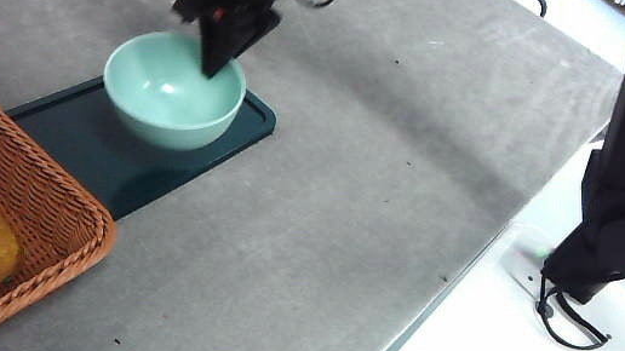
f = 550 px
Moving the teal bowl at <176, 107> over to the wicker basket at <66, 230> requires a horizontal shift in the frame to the left.
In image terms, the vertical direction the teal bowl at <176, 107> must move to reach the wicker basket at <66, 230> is down.
